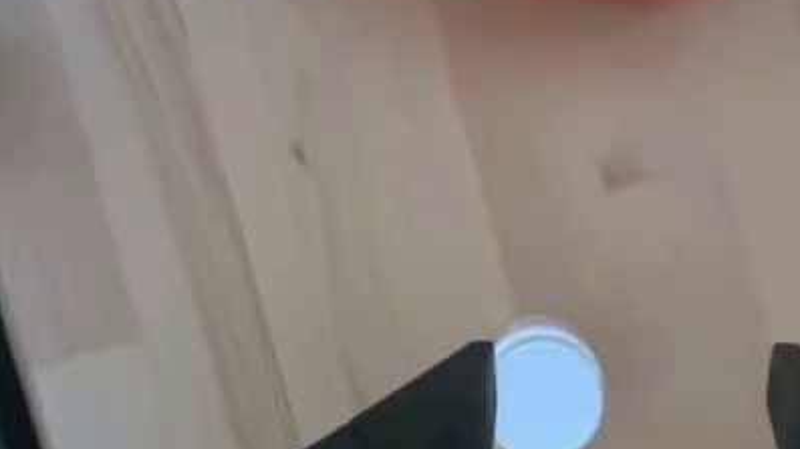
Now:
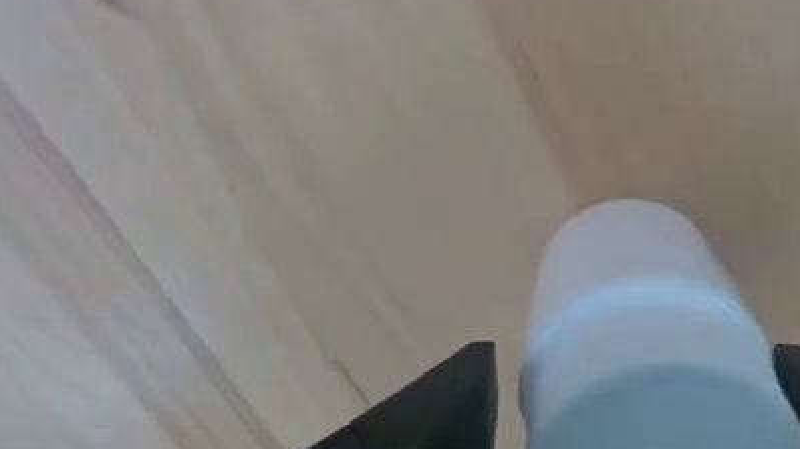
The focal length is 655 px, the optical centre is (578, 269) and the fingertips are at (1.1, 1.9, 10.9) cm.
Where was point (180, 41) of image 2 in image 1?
[331, 188]
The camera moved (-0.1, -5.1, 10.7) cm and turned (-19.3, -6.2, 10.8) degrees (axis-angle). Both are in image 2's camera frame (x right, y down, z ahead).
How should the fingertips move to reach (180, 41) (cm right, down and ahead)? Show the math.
Match in image 1: (331, 188)
Lens distortion: small
With the camera's turn undone = (331, 188) rotated by (19.3, 6.2, -10.8) degrees = (358, 0)
Parallax in x = 358 - 180 = 178 px
Pixels from centre = 358 - 578 = -220 px
Depth = (focal length × move right - pixels from centre × move ahead) / parallax = (655 × (-0.1) - (-220) × 10.7) / 178 = (-65.5 - (-2354)) / 178 = 2288.5 / 178 = 12.9 cm
Right of the camera = (x - centre x) × depth / focal length = (180 - 578) × 12.9 / 655 = -7.8 cm
Down from the camera = (y - centre y) × depth / focal length = (41 - 269) × 12.9 / 655 = -4.5 cm
Offset = (right, down, depth) - fingertips = (-7.8, -4.5, 12.9) - (1.1, 1.9, 10.9) = (-8.9, -6.4, 2.0) cm
Would the fingertips close on that exact spot? no
